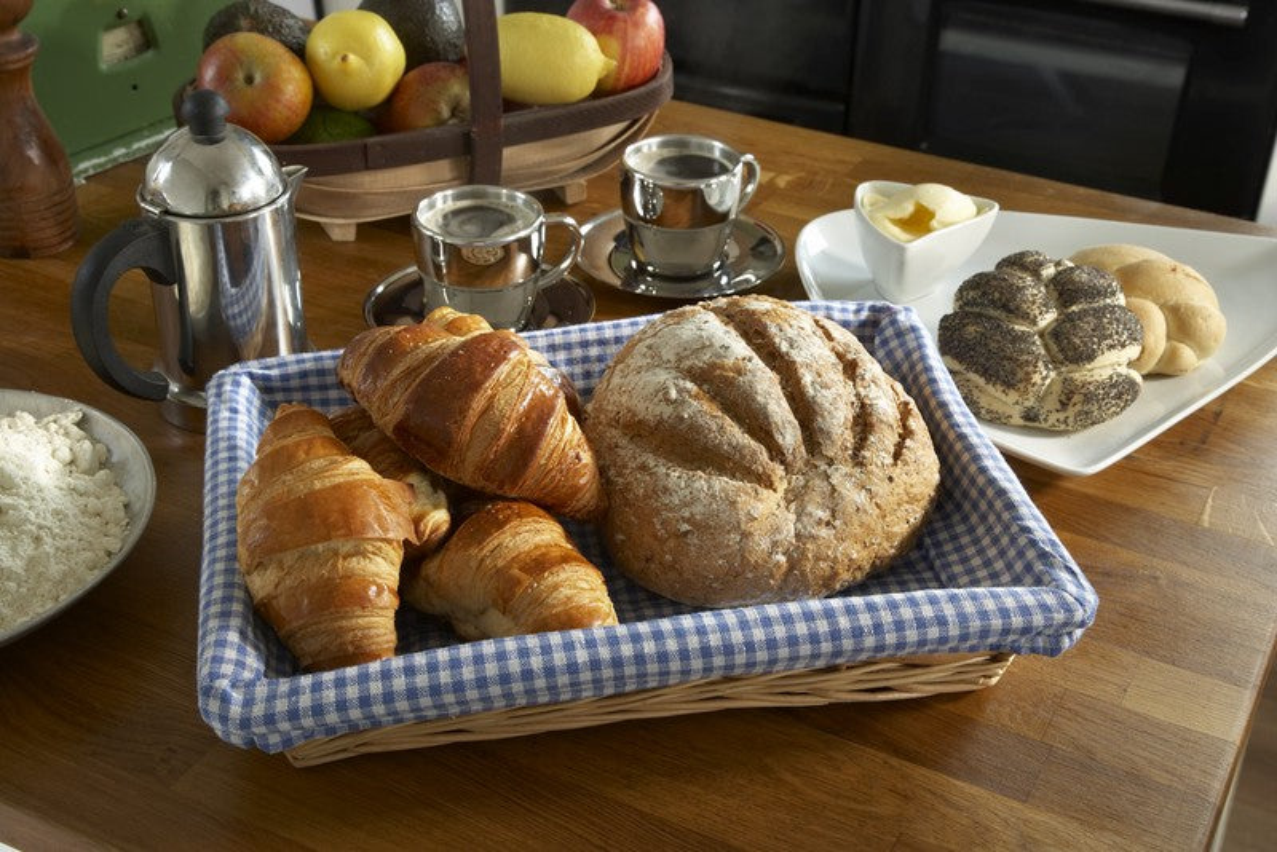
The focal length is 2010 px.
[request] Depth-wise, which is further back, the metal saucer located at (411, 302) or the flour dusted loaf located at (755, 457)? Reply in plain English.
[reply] That's the metal saucer.
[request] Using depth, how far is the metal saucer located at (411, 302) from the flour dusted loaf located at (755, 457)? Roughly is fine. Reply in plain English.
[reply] Around 333 millimetres.
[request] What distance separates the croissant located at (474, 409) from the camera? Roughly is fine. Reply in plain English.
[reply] Somewhere near 936 millimetres.
